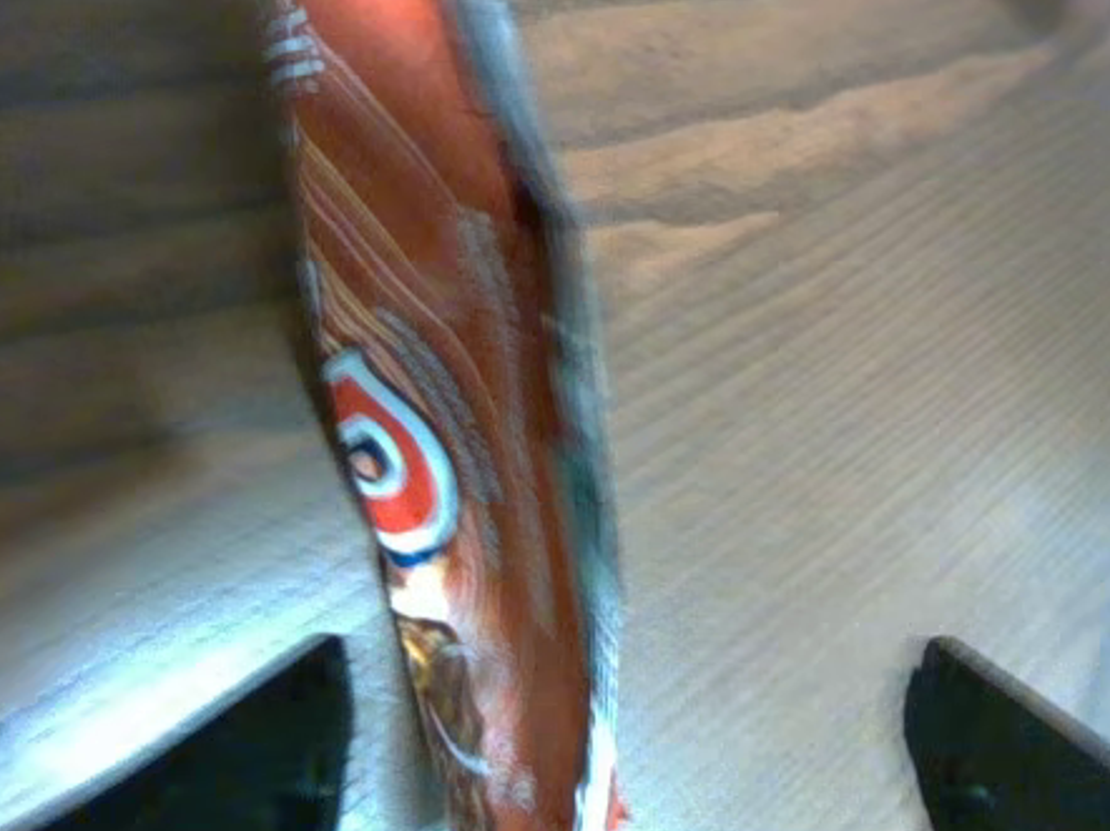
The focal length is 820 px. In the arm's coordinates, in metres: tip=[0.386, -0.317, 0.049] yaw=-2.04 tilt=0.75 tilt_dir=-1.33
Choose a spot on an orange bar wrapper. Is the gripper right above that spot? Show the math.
Orange bar wrapper: pixel (485, 628)
Where the gripper would land: (470, 607)
Gap right in the image ~ 0.003 m
Gap up in the image ~ -0.004 m
Image right, in the arm's axes = (cos(yaw), sin(yaw)) = (cos(-2.04), sin(-2.04)) = (-0.452, -0.892)
Image up, in the arm's axes = (-sin(yaw), cos(yaw)) = (0.892, -0.452)
Move = gap right * image right + gap up * image up = 0.003 * (-0.452, -0.892) + (-0.004) * (0.892, -0.452) = (-0.005, -0.001) m
Target = tip + move = (0.386, -0.317) + (-0.005, -0.001) = (0.381, -0.318) m
Length of the move = sqrt((-0.005)**2 + (-0.001)**2) = 0.005 m
Lined up (within 0.02 m)? 0.005 < 0.02, so yes
